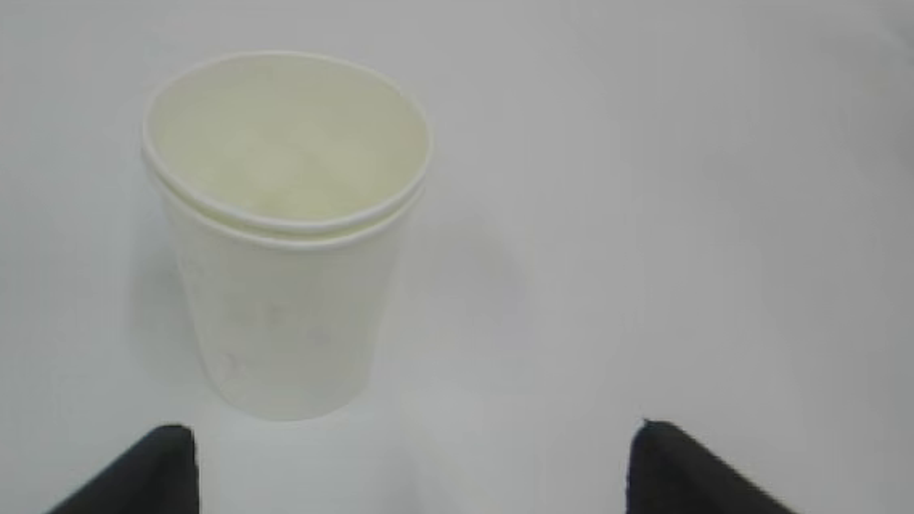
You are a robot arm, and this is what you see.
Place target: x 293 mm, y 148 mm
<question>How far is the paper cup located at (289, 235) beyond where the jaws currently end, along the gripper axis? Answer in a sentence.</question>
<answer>The along-axis distance from the fingertips to the paper cup located at (289, 235) works out to 6.6 centimetres.</answer>
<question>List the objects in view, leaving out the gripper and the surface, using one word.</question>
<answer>Cups</answer>
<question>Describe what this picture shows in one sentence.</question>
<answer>Two white cups are nested together on a plain pale surface, with the dark tips of a gripper at the bottom edge.</answer>
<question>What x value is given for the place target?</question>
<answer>The x value for the place target is 293 mm.</answer>
